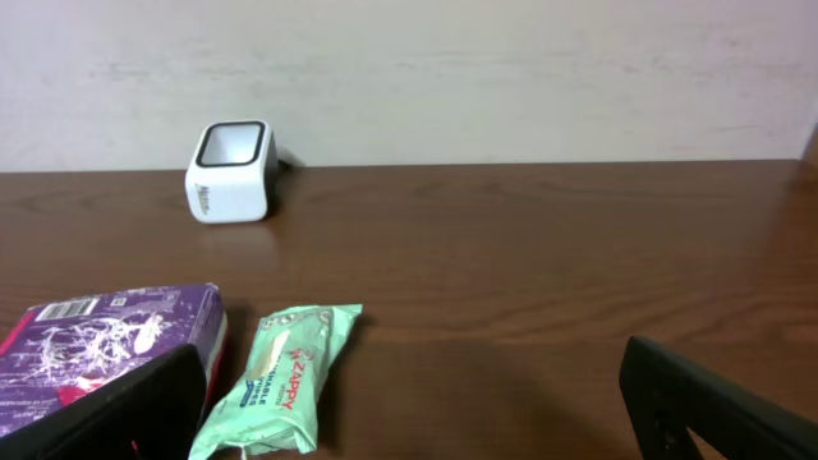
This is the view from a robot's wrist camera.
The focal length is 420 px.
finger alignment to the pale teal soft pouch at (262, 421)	7.8 centimeters to the left and 11.6 centimeters down.
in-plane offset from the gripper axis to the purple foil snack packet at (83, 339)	19.5 centimeters to the left and 9.3 centimeters down.
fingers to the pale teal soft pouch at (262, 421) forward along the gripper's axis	8.7 centimeters.
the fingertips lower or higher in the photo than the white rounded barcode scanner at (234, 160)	Lower.
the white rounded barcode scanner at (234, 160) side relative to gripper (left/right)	Left.
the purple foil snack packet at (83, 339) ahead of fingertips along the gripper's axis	12.5 centimeters.
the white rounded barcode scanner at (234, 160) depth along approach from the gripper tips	38.8 centimeters.
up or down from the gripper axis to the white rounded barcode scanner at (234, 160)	Down.
